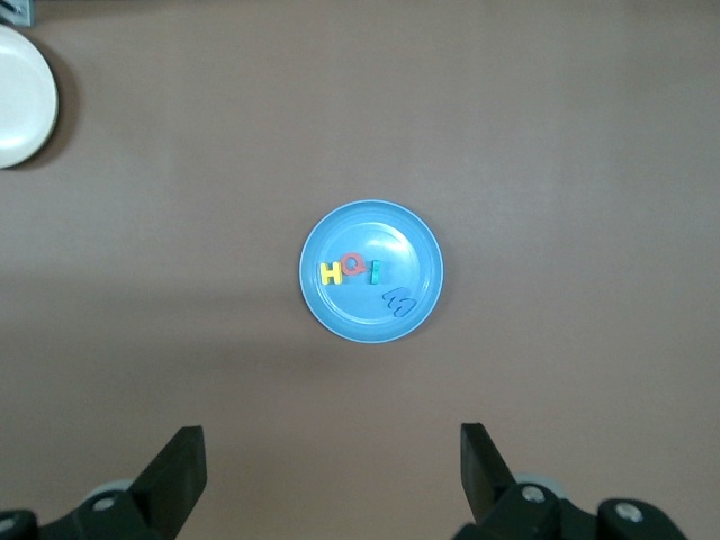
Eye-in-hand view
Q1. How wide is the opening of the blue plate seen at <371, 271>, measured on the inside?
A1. About 19 cm.

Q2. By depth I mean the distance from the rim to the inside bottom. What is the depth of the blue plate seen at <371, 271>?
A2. About 2 cm.

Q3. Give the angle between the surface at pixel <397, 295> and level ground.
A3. About 6°.

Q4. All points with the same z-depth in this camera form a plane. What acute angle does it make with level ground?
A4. About 5°.

